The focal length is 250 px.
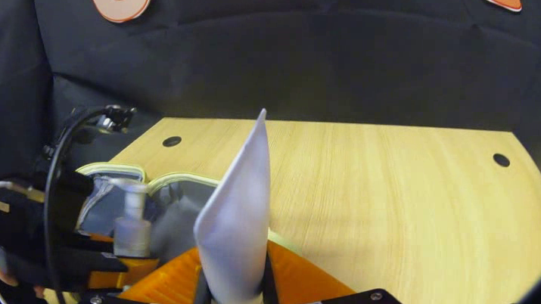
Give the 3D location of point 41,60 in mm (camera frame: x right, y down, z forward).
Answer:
(-691, -316, 437)

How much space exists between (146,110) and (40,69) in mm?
403

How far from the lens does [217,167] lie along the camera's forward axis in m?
0.491

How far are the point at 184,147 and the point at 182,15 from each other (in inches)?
13.86

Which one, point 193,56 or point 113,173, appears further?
point 193,56

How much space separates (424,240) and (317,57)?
417 millimetres

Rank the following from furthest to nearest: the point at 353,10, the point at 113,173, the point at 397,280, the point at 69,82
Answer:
the point at 69,82 > the point at 113,173 > the point at 353,10 > the point at 397,280

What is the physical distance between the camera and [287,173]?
0.457 meters

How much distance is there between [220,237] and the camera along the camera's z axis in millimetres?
84

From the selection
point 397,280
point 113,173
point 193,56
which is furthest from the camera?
point 193,56

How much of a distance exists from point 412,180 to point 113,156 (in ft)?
2.466

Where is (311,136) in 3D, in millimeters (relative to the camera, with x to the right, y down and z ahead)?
(94, -39, 547)

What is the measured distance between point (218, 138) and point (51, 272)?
504 mm

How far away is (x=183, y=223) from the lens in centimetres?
35.7

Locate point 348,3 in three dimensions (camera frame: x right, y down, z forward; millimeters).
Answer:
(153, -292, 339)

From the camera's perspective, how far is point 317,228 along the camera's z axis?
34.8 cm

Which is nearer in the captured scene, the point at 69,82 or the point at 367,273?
the point at 367,273

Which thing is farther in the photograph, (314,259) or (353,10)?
(353,10)

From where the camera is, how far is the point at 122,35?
0.462 metres

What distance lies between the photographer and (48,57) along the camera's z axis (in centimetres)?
47.6

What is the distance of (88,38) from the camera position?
46.0 cm

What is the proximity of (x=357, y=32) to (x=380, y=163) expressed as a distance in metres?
0.287

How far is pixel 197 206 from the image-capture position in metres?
0.381
